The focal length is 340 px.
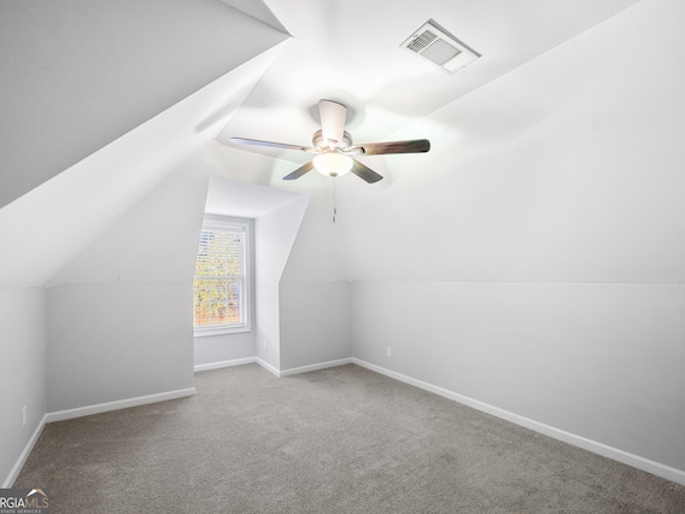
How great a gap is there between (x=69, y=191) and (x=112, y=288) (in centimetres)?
243

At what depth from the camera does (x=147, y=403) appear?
3.69 meters

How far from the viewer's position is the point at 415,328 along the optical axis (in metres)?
4.03

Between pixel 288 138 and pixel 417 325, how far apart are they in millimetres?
2531

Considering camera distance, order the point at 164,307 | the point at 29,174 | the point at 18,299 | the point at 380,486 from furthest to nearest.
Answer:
the point at 164,307 > the point at 18,299 > the point at 380,486 > the point at 29,174

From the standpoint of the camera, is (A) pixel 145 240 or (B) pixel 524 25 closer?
(B) pixel 524 25

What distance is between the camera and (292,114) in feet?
8.30

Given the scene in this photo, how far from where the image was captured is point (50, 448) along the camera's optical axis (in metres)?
2.76

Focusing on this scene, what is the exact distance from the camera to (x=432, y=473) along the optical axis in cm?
222

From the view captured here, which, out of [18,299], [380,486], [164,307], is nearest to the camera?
[380,486]

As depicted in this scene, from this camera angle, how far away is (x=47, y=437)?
295 centimetres

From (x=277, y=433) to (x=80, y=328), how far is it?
2230 millimetres

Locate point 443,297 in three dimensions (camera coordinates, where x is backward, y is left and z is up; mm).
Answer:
(-3687, -1127, -449)

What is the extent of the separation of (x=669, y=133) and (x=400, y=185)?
186cm

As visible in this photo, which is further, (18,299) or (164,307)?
(164,307)

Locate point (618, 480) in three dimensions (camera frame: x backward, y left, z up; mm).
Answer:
(-2050, -1752, -1419)

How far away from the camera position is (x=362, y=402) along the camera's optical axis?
3534 millimetres

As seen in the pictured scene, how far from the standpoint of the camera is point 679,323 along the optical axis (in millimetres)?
2052

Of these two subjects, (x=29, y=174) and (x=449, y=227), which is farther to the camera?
(x=449, y=227)

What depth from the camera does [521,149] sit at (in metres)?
2.17

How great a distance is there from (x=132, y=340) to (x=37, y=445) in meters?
1.08

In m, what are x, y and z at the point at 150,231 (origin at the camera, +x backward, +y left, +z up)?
(-3.43, 1.88, 0.25)

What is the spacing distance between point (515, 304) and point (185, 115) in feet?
9.52
